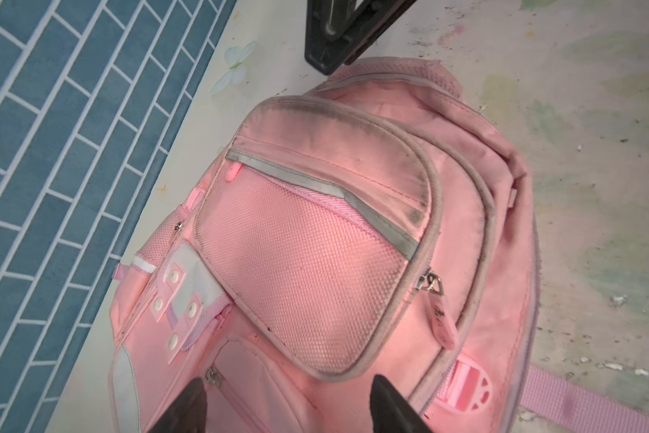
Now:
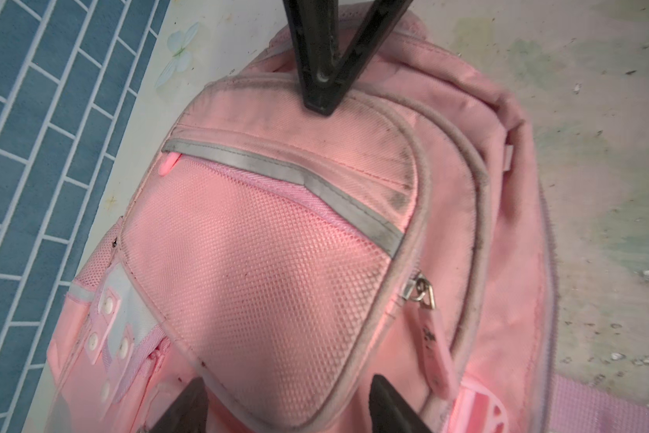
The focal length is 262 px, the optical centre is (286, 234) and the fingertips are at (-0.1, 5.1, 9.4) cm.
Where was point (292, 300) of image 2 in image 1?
[335, 287]
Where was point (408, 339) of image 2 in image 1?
[421, 316]
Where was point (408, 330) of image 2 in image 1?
[421, 310]
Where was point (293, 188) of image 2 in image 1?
[335, 201]
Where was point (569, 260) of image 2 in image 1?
[557, 282]
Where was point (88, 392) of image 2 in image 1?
[154, 342]
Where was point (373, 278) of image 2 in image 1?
[394, 275]
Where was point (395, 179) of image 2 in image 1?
[414, 196]
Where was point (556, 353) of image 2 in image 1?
[534, 346]
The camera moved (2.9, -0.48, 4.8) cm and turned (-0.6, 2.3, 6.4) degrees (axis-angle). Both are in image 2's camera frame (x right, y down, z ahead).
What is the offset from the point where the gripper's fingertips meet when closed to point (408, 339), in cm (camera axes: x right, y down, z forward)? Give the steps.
Match in image 1: (421, 316)
Lens distortion: small
With the camera's turn undone = (421, 316) rotated by (0.6, -2.3, -6.4) degrees = (415, 297)
Shift in y = 297 - 339 = -42 px
Pixels from centre = 297 - 234 = 63 px
Depth = (focal length × move down - pixels from centre × move ahead) / shift = (262 × (-0.48) - 63 × 4.8) / (-42) = (-125.76 - 302.4) / (-42) = -428.16 / (-42) = 10.2 cm
Right of the camera ≈ 4.8 cm
Down from the camera ≈ 3.8 cm
From the fingertips = (right, down, depth) - fingertips = (4.8, 3.8, 10.2) - (-0.1, 5.1, 9.4) = (4.9, -1.3, 0.8) cm
If I closed now, would that point be between the fingertips? maybe
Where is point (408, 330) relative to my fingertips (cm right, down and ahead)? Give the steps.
Match in image 1: (421, 310)
Lens distortion: small
With the camera's turn undone = (421, 310) rotated by (0.6, -2.3, -6.4) degrees = (415, 291)
Shift in y = 291 - 330 = -39 px
Pixels from centre = 291 - 234 = 57 px
Depth = (focal length × move down - pixels from centre × move ahead) / shift = (262 × (-0.48) - 57 × 4.8) / (-39) = (-125.76 - 273.6) / (-39) = -399.36 / (-39) = 10.2 cm
Right of the camera ≈ 4.8 cm
Down from the camera ≈ 3.5 cm
From the fingertips = (right, down, depth) - fingertips = (4.8, 3.5, 10.2) - (-0.1, 5.1, 9.4) = (4.9, -1.6, 0.8) cm
If I closed now, would that point be between the fingertips? maybe
